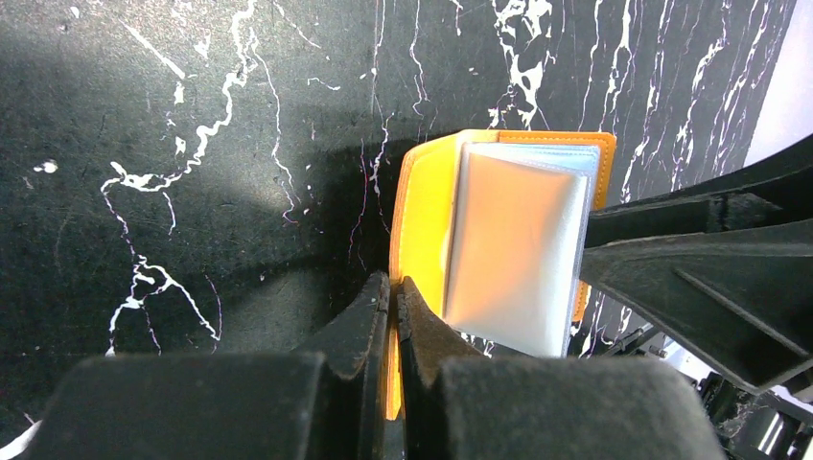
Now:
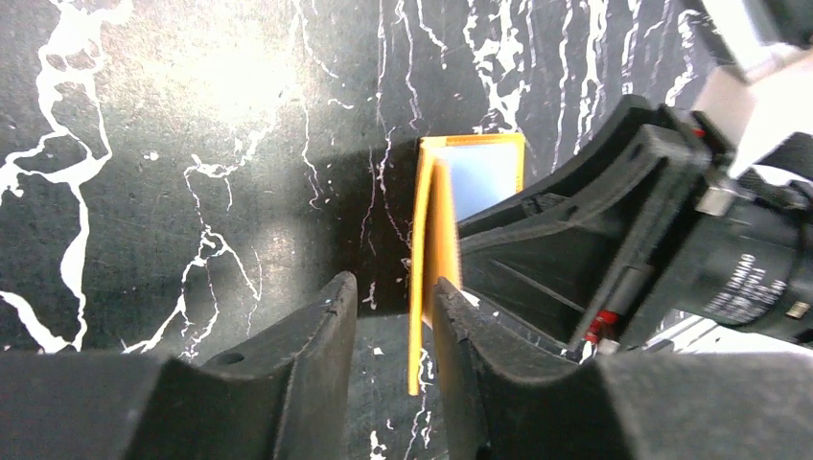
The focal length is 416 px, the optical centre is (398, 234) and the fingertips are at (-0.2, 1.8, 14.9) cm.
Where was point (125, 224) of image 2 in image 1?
[13, 266]
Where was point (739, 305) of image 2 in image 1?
out of view
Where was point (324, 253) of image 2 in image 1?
[302, 275]
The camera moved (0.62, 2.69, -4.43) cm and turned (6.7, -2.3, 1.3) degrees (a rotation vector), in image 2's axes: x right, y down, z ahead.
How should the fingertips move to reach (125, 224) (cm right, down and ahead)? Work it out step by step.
Match in image 1: (13, 266)
Lens distortion: small
Without the rotation = (13, 266) rotated by (-6.7, 2.3, -1.3) degrees = (38, 322)
Shift in y = 322 − 224 = 98 px
Pixels from centre = 322 − 234 = 88 px
Depth = (focal length × move down − pixels from centre × move ahead) / shift = (416 × 2.69 − 88 × (-4.43)) / 98 = (1119.04 − (-389.84)) / 98 = 1508.88 / 98 = 15.4 cm
Right of the camera ≈ -10.3 cm
Down from the camera ≈ -0.3 cm
Offset = (right, down, depth) − fingertips = (-10.3, -0.3, 15.4) − (-0.2, 1.8, 14.9) = (-10.1, -2.1, 0.5) cm
Would the fingertips close on that exact spot? no
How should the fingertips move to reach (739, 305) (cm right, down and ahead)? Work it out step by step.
Match in image 1: out of view, so can't triangulate
Estimated depth ≈ 15.9 cm
Right of the camera ≈ 13.2 cm
Down from the camera ≈ 2.8 cm
Offset = (right, down, depth) − fingertips = (13.2, 2.8, 15.9) − (-0.2, 1.8, 14.9) = (13.4, 1.0, 1.0) cm
Would the fingertips close on that exact spot? no
